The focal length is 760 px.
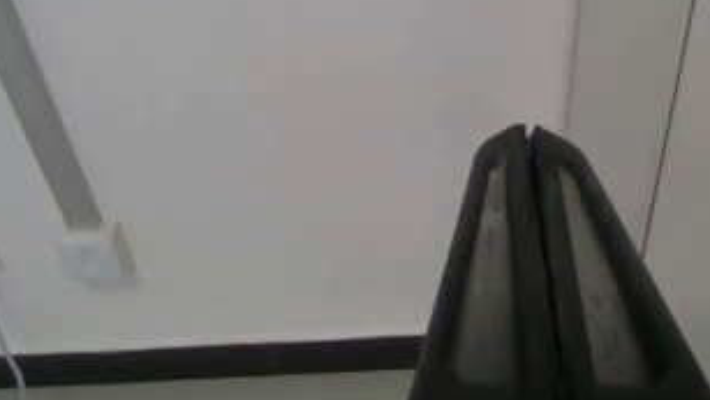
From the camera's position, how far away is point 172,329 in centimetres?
102.2

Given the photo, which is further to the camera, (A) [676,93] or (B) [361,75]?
(B) [361,75]

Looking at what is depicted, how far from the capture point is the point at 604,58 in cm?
59.5

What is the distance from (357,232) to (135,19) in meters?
0.335

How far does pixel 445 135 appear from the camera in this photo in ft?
2.611

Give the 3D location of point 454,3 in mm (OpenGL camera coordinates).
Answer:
(94, 184, -694)

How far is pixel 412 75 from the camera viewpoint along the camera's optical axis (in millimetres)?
748

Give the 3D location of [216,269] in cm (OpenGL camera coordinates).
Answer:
(-16.1, -8.3, -94.3)

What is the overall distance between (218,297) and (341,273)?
6.20 inches

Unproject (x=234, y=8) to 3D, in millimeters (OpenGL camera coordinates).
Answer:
(-107, 177, -713)

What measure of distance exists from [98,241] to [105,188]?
0.065 metres

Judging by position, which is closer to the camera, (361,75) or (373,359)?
(361,75)

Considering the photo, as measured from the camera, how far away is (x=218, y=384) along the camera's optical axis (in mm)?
1057

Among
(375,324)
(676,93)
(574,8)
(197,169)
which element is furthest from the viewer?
(375,324)

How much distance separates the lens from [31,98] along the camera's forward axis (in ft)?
2.530

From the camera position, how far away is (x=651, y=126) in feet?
1.584

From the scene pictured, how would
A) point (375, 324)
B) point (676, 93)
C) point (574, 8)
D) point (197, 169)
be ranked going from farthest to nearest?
point (375, 324), point (197, 169), point (574, 8), point (676, 93)

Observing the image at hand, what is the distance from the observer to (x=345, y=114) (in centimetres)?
78.5

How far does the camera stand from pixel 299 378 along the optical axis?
3.442ft

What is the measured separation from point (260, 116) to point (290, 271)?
23.1cm

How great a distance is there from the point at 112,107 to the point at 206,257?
22.3 centimetres

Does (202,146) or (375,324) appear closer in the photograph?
(202,146)

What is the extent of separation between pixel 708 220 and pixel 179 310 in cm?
68.8
